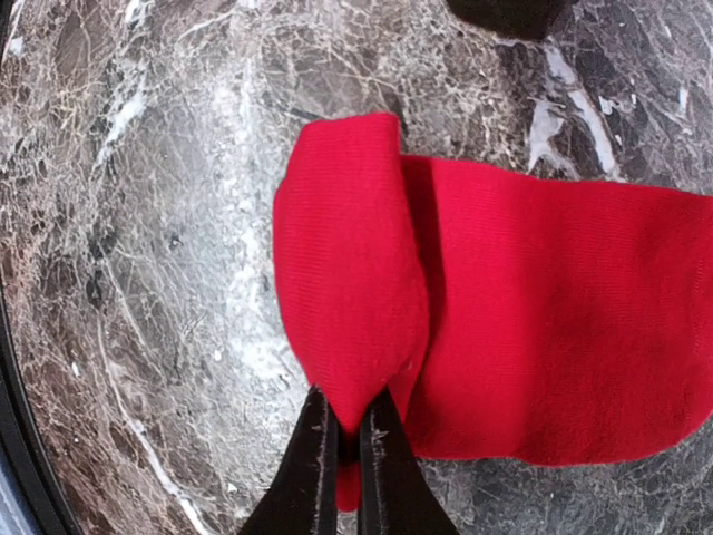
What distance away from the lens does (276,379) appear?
4.02 inches

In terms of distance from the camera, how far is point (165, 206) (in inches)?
4.01

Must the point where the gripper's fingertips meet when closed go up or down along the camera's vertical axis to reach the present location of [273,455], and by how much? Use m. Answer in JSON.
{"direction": "down", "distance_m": 0.026}

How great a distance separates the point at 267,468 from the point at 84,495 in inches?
3.97

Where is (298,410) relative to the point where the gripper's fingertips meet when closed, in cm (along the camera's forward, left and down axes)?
(2.2, 1.5, 1.0)

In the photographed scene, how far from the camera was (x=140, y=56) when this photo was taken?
0.10 metres

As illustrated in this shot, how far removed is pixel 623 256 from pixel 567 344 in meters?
0.03

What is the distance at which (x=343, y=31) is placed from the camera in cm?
9.1

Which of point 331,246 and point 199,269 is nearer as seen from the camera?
point 331,246

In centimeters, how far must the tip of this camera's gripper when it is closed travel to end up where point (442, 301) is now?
3.2

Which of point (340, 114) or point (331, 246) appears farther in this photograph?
point (340, 114)

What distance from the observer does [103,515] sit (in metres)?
0.12

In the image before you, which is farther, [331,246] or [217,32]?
[217,32]

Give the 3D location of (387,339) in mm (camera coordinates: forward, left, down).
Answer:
(73, -8, 14)

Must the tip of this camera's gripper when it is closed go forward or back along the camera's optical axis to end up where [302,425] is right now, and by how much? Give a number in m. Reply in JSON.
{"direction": "back", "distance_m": 0.018}

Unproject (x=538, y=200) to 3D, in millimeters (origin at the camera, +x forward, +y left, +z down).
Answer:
(84, -47, -17)

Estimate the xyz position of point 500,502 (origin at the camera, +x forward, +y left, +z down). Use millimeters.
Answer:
(97, -48, 73)

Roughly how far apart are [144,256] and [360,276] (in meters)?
0.07

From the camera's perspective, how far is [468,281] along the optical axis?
87mm

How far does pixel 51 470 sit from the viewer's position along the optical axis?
12.3 centimetres

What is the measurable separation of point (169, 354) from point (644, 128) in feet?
0.51

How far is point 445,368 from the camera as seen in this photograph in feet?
0.29

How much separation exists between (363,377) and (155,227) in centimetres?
7.5

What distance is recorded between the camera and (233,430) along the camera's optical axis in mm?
106

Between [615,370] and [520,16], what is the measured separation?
102 mm
